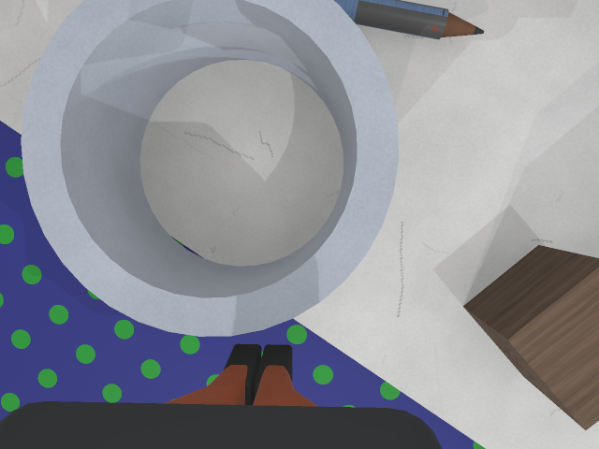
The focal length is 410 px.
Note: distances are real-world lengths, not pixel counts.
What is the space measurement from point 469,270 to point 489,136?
0.050 meters

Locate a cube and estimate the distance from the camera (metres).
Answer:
(548, 325), 0.116 metres

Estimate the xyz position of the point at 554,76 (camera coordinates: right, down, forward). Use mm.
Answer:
(91, -53, 145)

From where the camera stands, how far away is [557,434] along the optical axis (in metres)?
0.154

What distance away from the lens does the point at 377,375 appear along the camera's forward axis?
0.509 feet

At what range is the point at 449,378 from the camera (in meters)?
0.154

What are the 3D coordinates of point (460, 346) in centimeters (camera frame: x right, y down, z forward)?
(6.0, 4.6, 15.3)

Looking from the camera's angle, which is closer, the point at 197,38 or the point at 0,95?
the point at 197,38

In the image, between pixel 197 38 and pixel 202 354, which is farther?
pixel 202 354

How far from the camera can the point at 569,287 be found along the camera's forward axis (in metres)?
0.116

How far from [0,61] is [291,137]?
112 mm

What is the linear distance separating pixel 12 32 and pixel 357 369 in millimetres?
181

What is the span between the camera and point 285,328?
15.8 cm

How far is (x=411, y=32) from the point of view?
140 millimetres

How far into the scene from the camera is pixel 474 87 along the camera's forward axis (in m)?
0.146

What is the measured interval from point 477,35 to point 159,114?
118mm

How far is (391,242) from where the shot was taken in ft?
0.497

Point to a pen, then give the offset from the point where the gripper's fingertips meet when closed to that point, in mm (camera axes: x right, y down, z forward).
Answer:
(407, 18), offset (47, -114, 13)
